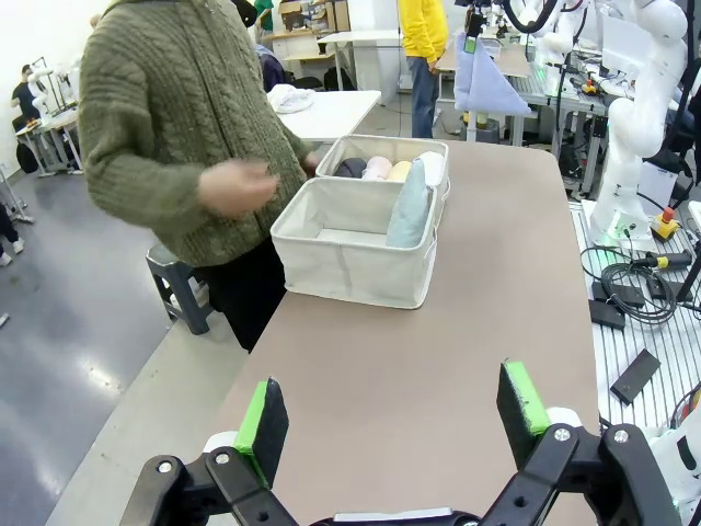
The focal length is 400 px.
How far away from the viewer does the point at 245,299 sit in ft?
2.830

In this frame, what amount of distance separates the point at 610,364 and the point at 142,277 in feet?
7.443

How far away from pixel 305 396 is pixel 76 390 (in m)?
1.594

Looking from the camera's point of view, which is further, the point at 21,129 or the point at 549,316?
the point at 21,129

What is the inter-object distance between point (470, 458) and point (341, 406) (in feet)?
0.689

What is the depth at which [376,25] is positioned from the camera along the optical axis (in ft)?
11.916

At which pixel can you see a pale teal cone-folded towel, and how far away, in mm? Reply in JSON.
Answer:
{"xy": [412, 206], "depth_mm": 686}

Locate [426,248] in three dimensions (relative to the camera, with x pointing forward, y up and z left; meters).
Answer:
(0.670, 0.040, -0.144)

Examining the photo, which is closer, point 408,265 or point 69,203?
point 408,265

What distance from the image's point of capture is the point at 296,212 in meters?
0.760

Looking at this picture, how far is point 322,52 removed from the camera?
391.0cm

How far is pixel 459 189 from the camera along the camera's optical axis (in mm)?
1053

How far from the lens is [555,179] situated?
1.126 metres

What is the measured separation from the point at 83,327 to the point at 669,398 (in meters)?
2.469

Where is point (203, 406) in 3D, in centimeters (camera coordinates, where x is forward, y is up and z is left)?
(151.2, -55.5, 57.5)

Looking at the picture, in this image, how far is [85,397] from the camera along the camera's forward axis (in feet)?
5.020

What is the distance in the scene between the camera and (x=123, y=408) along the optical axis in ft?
4.839

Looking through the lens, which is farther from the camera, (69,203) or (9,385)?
(69,203)
